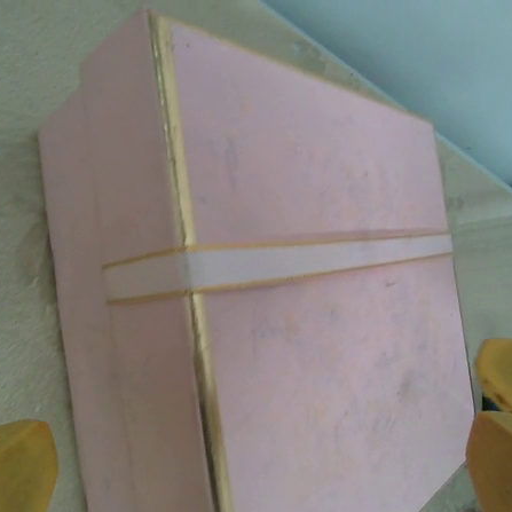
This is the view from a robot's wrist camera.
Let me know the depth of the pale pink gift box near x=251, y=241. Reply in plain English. I'd estimate 10.7 cm.
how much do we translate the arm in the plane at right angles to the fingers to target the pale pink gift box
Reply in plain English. Move the gripper 0.1 cm left and 3.1 cm up.
